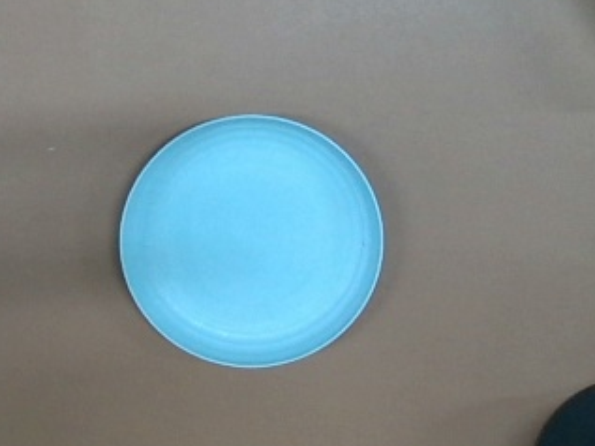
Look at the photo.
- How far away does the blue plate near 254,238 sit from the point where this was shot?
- 22.5 inches
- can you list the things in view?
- a light blue plate, a brown surface and a dark rounded thing at the corner.
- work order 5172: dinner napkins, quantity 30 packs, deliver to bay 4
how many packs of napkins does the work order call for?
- the work order calls for 30 packs.
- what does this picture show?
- a round light blue plate sits on a plain brown surface, with part of something dark poking in at the bottom right corner.
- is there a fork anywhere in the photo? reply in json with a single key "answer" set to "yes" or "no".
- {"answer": "no"}
